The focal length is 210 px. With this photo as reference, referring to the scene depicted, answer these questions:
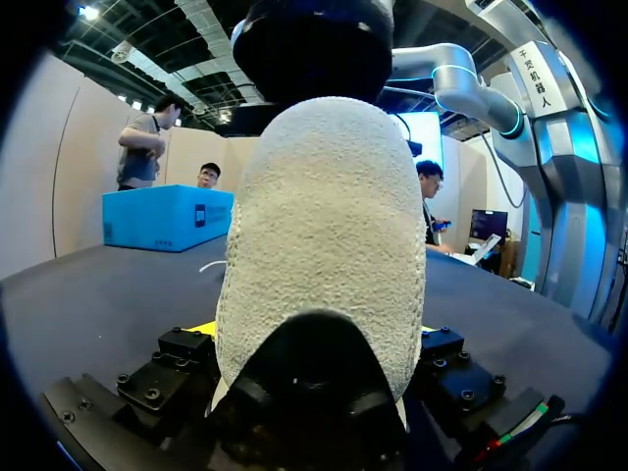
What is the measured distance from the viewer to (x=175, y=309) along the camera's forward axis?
0.526 ft

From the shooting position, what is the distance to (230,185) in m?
2.545

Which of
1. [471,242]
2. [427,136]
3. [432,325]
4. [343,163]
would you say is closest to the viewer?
[343,163]

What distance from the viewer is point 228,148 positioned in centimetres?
246.5

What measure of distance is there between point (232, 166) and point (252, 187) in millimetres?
2834

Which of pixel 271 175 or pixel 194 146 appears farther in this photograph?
pixel 194 146

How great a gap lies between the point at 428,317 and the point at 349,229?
6.93 inches

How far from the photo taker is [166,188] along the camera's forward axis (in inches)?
13.46

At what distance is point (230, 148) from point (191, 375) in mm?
2939

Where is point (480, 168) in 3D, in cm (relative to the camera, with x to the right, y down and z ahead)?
(233.0, -99.6, 204.5)

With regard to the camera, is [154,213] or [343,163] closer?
[343,163]

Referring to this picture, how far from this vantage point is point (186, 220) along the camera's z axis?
0.394 meters

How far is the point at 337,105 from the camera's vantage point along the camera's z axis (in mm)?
64

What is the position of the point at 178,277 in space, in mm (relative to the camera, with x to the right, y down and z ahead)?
(-186, 51, 241)

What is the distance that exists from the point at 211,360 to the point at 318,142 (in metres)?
0.089

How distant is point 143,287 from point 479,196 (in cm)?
319.6

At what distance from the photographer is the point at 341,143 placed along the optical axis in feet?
0.201

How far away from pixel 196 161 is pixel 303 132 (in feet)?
9.224

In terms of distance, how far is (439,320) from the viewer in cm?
16.4

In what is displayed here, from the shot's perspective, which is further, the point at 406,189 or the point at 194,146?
the point at 194,146

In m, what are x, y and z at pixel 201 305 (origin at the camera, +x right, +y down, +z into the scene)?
(-0.111, 0.066, 0.180)

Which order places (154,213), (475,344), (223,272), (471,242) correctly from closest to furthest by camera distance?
1. (475,344)
2. (223,272)
3. (154,213)
4. (471,242)

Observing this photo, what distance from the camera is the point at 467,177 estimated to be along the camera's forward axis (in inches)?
79.83
